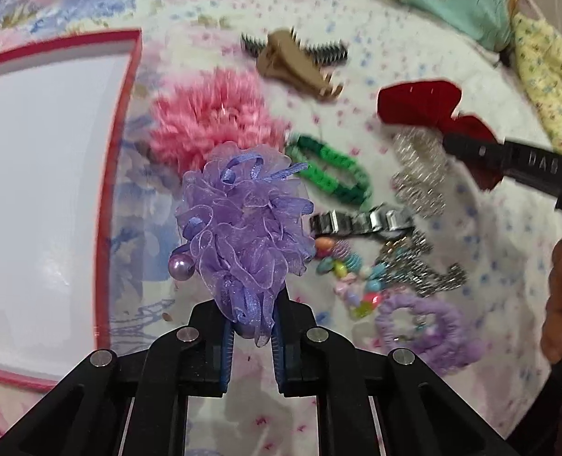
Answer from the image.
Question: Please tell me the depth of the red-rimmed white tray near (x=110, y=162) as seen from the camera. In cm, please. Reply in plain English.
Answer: From the lens, the red-rimmed white tray near (x=110, y=162) is about 15 centimeters away.

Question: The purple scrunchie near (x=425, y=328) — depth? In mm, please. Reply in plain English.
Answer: The purple scrunchie near (x=425, y=328) sits 155 millimeters from the camera.

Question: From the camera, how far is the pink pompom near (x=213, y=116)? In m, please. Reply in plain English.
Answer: The range from the camera to the pink pompom near (x=213, y=116) is 0.17 meters.

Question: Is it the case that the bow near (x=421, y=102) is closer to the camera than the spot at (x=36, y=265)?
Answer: no

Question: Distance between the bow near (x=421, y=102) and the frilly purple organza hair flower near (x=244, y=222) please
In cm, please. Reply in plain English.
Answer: The Euclidean distance from the bow near (x=421, y=102) to the frilly purple organza hair flower near (x=244, y=222) measures 21 centimeters.

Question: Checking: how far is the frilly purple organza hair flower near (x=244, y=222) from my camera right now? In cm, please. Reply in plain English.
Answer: The distance between the lens and the frilly purple organza hair flower near (x=244, y=222) is 10 centimeters.

